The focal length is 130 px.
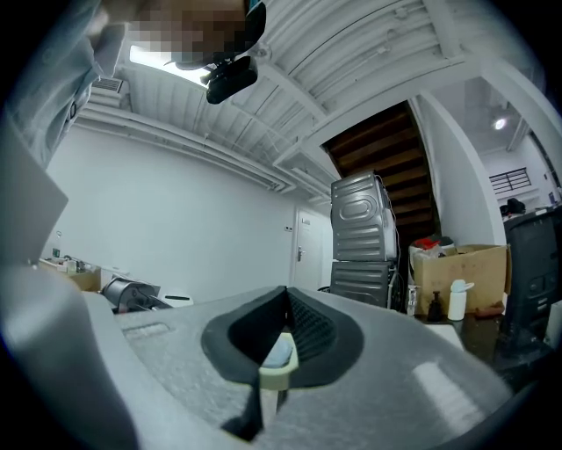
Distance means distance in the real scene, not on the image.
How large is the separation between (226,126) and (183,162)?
0.921 metres

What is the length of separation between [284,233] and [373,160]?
2193 millimetres

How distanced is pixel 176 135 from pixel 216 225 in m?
1.512

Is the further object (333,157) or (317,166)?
(317,166)

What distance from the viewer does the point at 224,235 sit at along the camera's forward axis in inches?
83.19

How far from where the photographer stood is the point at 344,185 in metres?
1.334

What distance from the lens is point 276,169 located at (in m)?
2.530

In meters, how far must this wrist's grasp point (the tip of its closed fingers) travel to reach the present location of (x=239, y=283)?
2.392

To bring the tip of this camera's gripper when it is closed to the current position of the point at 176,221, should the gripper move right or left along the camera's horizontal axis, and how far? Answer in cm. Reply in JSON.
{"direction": "left", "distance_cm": 158.9}

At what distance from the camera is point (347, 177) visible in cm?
132.7

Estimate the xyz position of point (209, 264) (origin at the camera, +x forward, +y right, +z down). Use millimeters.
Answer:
(1880, -1165, 683)

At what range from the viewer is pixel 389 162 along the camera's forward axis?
1.521 meters

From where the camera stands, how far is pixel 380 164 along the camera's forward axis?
162.8cm

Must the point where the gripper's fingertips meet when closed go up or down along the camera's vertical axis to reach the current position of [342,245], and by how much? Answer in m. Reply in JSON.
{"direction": "down", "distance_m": 0.189}

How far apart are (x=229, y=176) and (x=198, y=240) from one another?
4.175ft

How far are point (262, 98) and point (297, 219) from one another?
252.5 centimetres

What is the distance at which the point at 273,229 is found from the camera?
9.106 ft

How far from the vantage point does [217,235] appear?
6.689 feet

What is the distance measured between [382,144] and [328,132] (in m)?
0.771

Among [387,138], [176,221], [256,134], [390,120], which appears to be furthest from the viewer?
[256,134]

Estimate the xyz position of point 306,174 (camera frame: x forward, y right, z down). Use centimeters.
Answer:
(237.7, 43.6, -86.1)

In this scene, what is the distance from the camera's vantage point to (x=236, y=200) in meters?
2.343

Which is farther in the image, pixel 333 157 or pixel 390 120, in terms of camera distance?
pixel 333 157

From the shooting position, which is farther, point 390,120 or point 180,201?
point 180,201

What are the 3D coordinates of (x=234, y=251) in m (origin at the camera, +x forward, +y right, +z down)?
(2.181, -0.837, 0.536)

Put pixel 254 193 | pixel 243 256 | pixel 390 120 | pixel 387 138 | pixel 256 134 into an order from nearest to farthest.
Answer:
pixel 390 120 < pixel 387 138 < pixel 256 134 < pixel 243 256 < pixel 254 193

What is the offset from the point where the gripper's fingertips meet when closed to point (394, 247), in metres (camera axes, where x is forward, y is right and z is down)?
(0.831, 0.965, 0.177)
